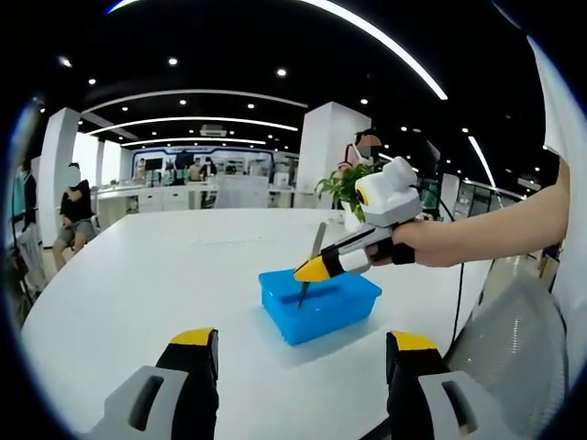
Work out whether pixel (273, 388) or pixel (344, 141) is the more distant one.
pixel (344, 141)

What is the distance between the camera and pixel (449, 324)?
Approximately 0.9 feet.

i need the depth for pixel (156, 126)
Roughly 11.1 feet.

Give me the range from the camera to pixel (291, 155).
About 15.8 feet.

How far is pixel (449, 324) to pixel (186, 199)?
I get 8.9 feet.

I'm trying to tell which is farther from the camera, pixel (288, 313) or pixel (186, 199).
pixel (186, 199)

Can you measure pixel (273, 388) to pixel (156, 126)?
Approximately 19.6 feet.

